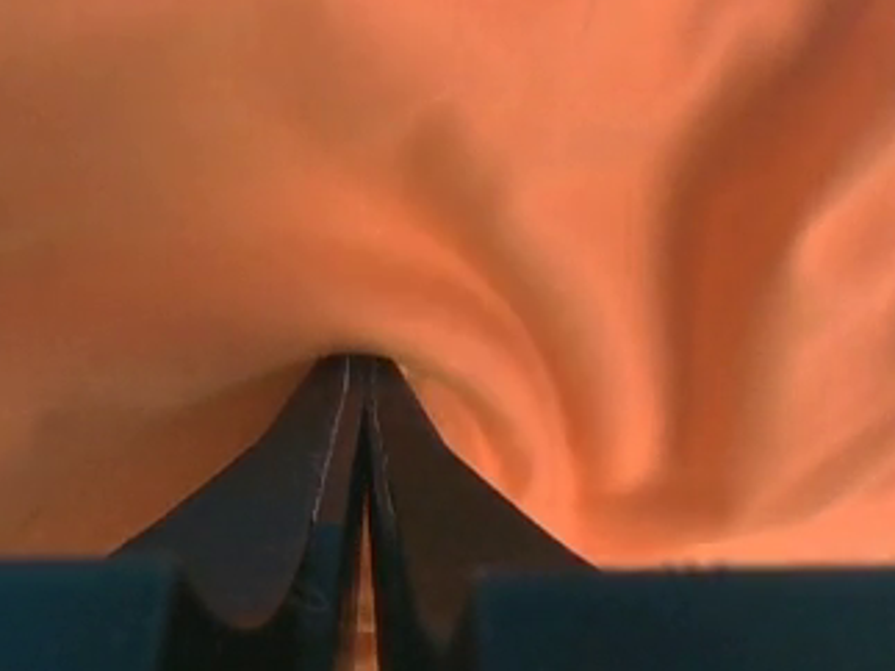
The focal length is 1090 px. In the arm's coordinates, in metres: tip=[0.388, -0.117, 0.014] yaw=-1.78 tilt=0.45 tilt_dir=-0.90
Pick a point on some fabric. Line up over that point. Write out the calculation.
Fabric: at (680, 9)
Spot straight below the gripper: (352, 365)
Error right in the image ≈ 0.048 m
Error up in the image ≈ 0.045 m
Image right, in the arm's axes = (cos(yaw), sin(yaw)) = (cos(-1.78), sin(-1.78)) = (-0.208, -0.978)
Image up, in the arm's axes = (-sin(yaw), cos(yaw)) = (0.978, -0.208)
Move = error right * image right + error up * image up = 0.048 * (-0.208, -0.978) + 0.045 * (0.978, -0.208) = (0.034, -0.056) m
Target = tip + move = (0.388, -0.117) + (0.034, -0.056) = (0.422, -0.173) m
Length of the move = sqrt(0.034^2 + (-0.056)^2) = 0.066 m
Already lined up (within 0.02 m)? 0.066 >= 0.02, so no
